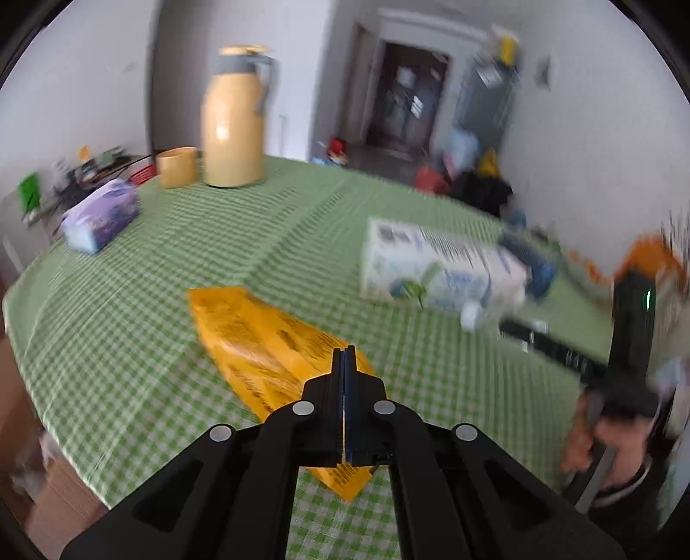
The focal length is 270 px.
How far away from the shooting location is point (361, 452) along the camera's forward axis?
6.5 cm

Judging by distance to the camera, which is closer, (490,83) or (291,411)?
(291,411)

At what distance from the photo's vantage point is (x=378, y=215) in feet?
1.553

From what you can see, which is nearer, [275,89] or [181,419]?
[181,419]

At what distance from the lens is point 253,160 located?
48.7 centimetres

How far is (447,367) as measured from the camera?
249 mm

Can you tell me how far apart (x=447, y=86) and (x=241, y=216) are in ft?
15.521

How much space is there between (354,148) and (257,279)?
14.340 ft

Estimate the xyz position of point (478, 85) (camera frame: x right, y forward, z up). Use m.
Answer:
(1.449, 1.913, 2.178)

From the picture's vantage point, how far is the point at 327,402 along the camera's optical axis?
8.4 centimetres

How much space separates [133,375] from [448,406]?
0.971 ft

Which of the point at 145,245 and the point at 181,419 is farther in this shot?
the point at 145,245

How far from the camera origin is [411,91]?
347.7 centimetres

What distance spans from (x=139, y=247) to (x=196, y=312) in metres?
0.234

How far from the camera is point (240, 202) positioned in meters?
0.440

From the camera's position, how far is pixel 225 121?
0.401 m

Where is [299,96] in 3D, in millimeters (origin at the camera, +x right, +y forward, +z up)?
(-441, 2198, 1997)

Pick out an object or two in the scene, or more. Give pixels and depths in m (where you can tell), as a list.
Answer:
- orange snack packet [268, 345]: 0.183 m
- yellow thermos jug [233, 125]: 0.411 m
- yellow cup [176, 166]: 0.454 m
- carton [431, 267]: 0.271 m
- green checked tablecloth [130, 328]: 0.215 m
- purple tissue pack [101, 220]
